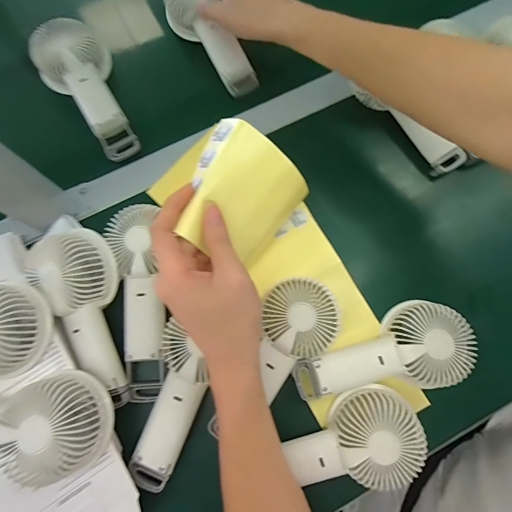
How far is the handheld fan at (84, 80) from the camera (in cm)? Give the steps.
Edges: (37, 27), (141, 148)
Actual size ≈ 19.7 cm
Size in the image = √((141 − 37)² + (148 − 27)²) = 160 px
Focal length ≈ 340 px
Depth = focal length × actual size ÷ size in the image = 340 × 19.7 ÷ 160 = 41.9 cm
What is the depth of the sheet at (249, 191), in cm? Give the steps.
Edges: (273, 143), (196, 247)
Actual size ≈ 11.6 cm
Size in the image = √((273 − 196)² + (247 − 143)²) = 129 px
Depth = focal length × actual size ÷ size in the image = 340 × 11.6 ÷ 129 = 30.6 cm
